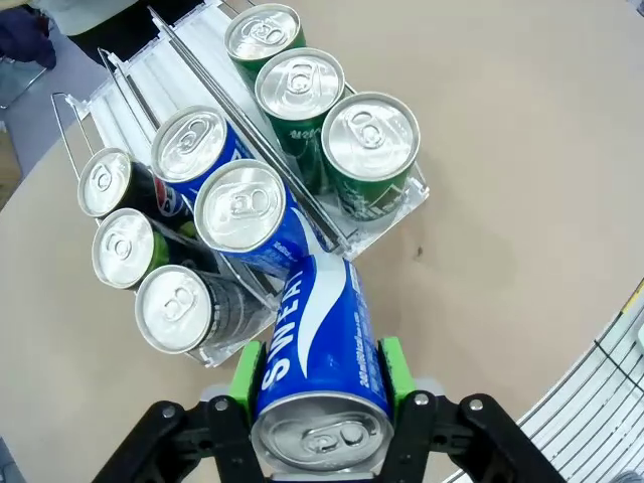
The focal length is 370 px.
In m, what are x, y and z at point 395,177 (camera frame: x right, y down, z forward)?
(0.038, -0.035, 0.185)

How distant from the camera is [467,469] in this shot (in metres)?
0.093

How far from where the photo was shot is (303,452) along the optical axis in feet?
0.349

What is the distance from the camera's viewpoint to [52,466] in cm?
31.2

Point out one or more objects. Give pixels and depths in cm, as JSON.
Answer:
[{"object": "blue can", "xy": [319, 352], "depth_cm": 11.9}, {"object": "rack", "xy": [136, 75], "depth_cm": 37.6}]

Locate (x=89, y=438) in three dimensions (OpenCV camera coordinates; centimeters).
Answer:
(-27.2, 22.6, 31.5)

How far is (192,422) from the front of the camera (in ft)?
0.322

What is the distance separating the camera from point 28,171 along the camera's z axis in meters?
1.453

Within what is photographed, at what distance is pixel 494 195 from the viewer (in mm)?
311

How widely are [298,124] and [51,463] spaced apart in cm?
50.9

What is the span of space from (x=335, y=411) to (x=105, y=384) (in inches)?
13.44

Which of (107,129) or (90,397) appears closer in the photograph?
(90,397)

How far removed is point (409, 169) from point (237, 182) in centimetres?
9.0

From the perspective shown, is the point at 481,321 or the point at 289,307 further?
the point at 481,321

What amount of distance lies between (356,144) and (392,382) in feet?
0.401

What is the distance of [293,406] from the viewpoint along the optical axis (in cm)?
10.3

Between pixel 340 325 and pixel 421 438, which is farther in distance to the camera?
pixel 340 325

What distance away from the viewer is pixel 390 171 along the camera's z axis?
0.183 metres
